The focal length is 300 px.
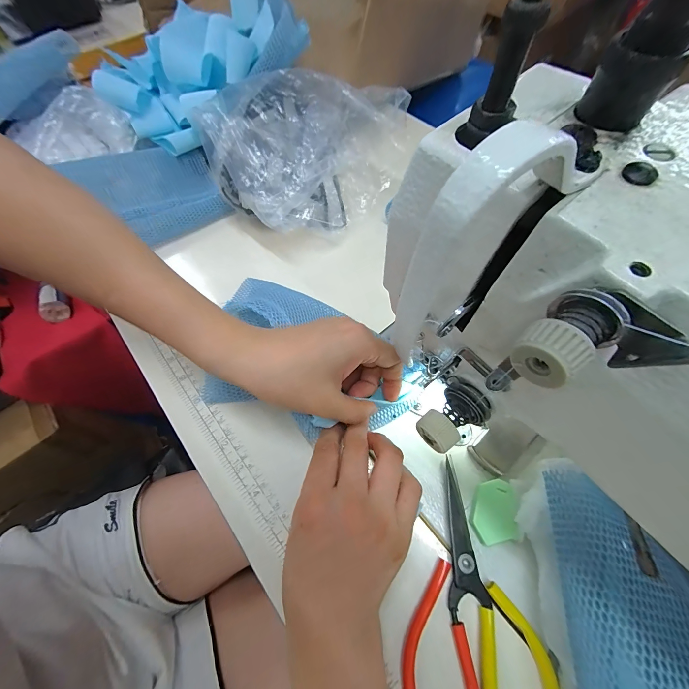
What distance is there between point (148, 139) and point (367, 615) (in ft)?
1.883

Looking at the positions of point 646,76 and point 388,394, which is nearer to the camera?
point 646,76

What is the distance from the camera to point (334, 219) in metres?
0.366

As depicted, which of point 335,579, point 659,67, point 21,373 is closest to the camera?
point 659,67

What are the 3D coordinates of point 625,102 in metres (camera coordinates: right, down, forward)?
(0.080, -0.069, 0.084)

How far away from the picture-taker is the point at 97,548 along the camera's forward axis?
1.152 ft

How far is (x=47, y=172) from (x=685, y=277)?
300 millimetres

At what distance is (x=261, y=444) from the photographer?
26.4 cm

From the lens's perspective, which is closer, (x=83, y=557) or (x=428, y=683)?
(x=428, y=683)

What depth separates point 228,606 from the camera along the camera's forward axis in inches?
14.63

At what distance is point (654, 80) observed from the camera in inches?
3.12

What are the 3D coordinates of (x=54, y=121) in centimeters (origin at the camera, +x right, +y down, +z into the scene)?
(-37.1, -28.5, 37.9)

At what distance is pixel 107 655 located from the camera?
29.4cm

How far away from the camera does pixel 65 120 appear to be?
0.379 metres

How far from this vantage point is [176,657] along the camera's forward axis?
1.101 feet

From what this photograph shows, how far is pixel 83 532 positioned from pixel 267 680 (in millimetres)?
274

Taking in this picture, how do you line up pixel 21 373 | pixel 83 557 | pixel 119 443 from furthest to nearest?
pixel 119 443, pixel 21 373, pixel 83 557

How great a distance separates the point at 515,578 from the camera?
0.215 meters

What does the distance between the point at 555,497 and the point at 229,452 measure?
0.837 feet

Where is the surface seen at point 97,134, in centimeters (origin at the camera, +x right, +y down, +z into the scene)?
(-32.8, -27.9, 39.3)

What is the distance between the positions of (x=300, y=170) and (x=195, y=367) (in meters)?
0.224

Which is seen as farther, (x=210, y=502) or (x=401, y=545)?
(x=210, y=502)

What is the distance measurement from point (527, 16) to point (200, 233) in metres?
0.397
